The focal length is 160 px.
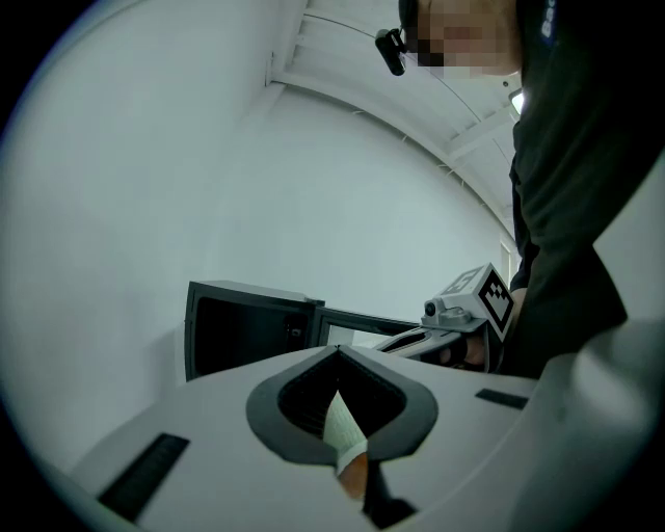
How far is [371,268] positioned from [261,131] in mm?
1362

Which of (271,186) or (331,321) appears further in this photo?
(271,186)

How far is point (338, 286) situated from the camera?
1.06m

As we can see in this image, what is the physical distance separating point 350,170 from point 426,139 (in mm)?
1100

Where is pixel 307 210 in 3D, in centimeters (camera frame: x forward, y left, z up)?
(101.0, 18.7, 37.7)

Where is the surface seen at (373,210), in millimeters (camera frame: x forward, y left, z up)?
(1195, -309, 450)

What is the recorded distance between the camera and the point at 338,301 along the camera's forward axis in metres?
1.06

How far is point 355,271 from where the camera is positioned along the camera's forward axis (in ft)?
3.65

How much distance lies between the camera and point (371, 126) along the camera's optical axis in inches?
50.03

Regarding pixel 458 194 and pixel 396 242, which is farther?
pixel 458 194

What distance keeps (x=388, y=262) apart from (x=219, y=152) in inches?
57.42

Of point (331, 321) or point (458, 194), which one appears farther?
point (458, 194)

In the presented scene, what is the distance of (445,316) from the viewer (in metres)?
0.15

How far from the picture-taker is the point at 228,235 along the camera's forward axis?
82.3 centimetres

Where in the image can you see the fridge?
(244,326)

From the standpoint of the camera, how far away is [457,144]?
130.1cm

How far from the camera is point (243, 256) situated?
2.807ft

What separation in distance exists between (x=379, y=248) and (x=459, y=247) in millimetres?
1237
